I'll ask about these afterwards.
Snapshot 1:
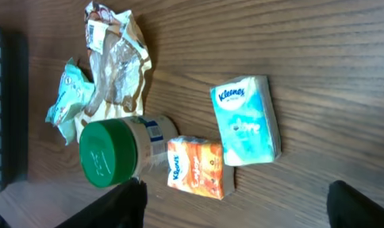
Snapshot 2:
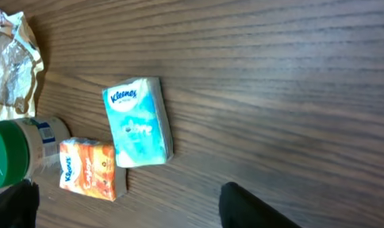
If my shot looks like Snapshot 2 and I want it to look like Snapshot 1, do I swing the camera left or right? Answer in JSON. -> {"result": "left"}
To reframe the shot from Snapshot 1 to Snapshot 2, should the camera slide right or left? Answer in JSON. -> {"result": "right"}
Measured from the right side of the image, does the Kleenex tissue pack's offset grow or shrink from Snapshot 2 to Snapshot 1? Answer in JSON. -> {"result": "shrink"}
